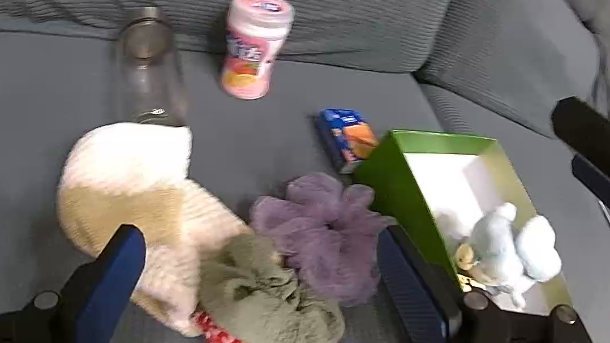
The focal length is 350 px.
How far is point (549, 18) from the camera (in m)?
0.517
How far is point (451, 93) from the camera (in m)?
0.596
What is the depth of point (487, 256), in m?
0.254
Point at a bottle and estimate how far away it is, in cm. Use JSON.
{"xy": [258, 21], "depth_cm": 32.5}
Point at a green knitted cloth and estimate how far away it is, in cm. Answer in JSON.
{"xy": [258, 300], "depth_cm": 19.4}
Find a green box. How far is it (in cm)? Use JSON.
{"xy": [488, 174], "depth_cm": 38.2}
